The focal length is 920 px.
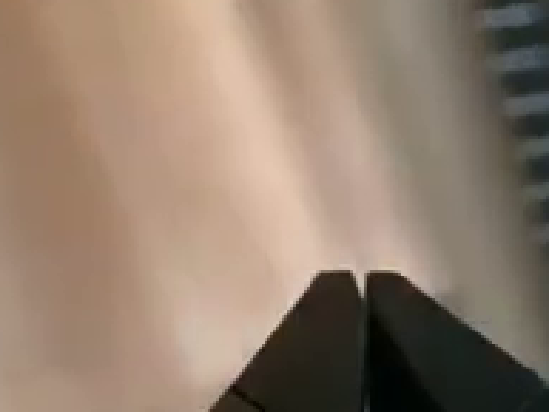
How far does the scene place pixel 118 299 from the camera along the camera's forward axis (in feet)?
0.914

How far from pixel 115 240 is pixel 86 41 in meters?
0.060

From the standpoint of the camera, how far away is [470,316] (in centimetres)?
32.1

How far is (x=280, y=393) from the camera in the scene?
0.243ft

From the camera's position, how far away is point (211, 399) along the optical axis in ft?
0.950

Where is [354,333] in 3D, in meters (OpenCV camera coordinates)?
(0.007, 0.012, 0.086)

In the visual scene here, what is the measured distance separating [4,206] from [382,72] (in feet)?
0.425

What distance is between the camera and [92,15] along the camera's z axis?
0.274m

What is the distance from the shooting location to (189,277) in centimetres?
28.6

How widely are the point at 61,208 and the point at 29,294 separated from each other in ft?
0.086

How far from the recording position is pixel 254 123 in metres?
0.293

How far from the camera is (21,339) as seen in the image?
0.883 feet

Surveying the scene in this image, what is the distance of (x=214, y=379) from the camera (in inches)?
11.41

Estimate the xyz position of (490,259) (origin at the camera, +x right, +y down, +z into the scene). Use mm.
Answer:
(76, 19, 324)

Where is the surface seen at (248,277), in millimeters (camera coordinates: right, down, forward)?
(-8, 22, 293)

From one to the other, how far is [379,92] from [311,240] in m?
0.055

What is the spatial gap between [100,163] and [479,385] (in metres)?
0.213
